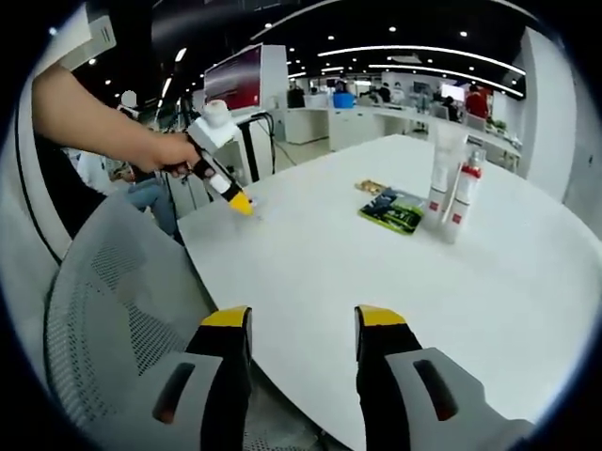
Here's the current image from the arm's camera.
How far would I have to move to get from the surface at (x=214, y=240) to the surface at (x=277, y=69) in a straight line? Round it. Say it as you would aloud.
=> four hundred seventy-one centimetres
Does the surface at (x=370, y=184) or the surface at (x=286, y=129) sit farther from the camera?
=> the surface at (x=286, y=129)
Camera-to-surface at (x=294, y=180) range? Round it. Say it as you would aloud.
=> fifty-two centimetres
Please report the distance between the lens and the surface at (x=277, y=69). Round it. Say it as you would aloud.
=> three hundred fifty-one centimetres
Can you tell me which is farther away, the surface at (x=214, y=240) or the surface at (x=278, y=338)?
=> the surface at (x=214, y=240)
